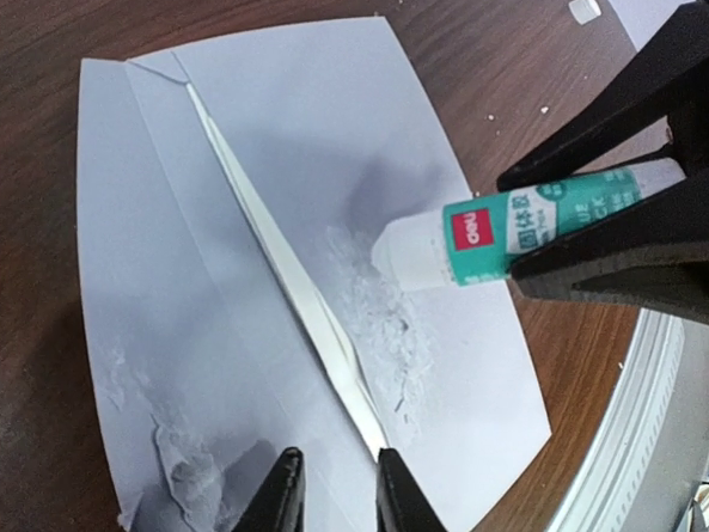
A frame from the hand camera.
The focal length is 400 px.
Of the green glue stick located at (463,244) or the thin brighter white strip located at (335,349), which would a right-moving sweep hit last? The green glue stick.
Passing an item from the spot of the green glue stick located at (463,244) to the spot of the envelope located at (211,379), which image direction does it move: right or left? Left.
If the camera photo were rotated 180 degrees, which side of the envelope located at (211,379) would the thin brighter white strip located at (335,349) appear on: right or left? Left.
